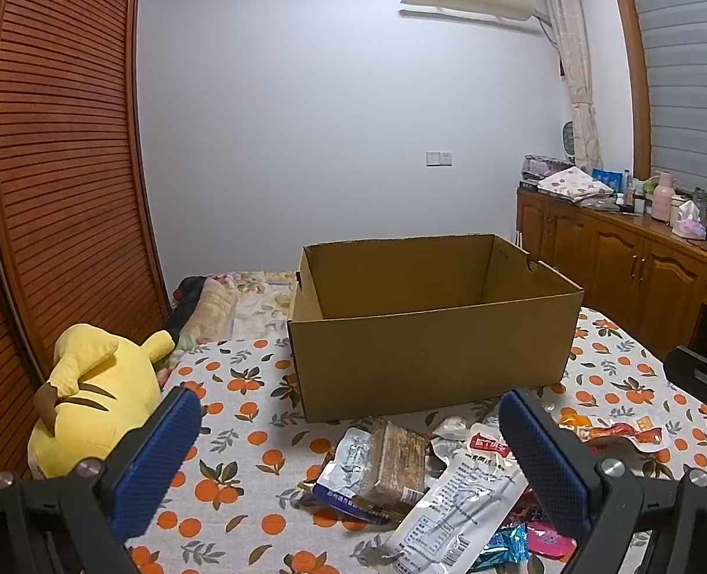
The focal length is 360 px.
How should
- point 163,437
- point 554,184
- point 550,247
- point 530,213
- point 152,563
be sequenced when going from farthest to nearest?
1. point 530,213
2. point 550,247
3. point 554,184
4. point 152,563
5. point 163,437

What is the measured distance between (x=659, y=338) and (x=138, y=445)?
5.622ft

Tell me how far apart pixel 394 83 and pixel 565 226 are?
4.268ft

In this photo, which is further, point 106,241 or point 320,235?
point 320,235

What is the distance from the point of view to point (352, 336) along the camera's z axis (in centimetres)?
31.1

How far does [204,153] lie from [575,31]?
2437 millimetres

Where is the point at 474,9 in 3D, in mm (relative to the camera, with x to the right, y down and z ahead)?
(762, -1747, 1666)

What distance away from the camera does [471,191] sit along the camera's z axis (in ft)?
7.214

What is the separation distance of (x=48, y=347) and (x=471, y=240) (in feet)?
2.869

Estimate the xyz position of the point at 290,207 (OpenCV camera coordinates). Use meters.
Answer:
(-0.385, -0.487, 2.129)

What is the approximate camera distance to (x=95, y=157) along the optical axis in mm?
788

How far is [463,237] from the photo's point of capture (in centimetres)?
52.6

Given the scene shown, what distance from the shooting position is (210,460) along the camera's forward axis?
0.299 meters

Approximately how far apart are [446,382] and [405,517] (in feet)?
0.485

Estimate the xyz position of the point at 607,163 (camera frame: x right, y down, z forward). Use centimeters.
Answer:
(155.0, -75.3, 168.8)

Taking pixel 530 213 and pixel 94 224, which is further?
pixel 530 213

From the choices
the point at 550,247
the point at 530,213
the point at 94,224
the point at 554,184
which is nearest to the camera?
the point at 94,224

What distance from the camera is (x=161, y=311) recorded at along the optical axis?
121.7cm

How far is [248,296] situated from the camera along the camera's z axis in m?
1.283

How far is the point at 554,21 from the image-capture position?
5.012 feet

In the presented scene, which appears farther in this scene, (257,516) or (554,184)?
(554,184)

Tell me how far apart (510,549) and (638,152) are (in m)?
2.129

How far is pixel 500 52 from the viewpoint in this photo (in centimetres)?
184.9
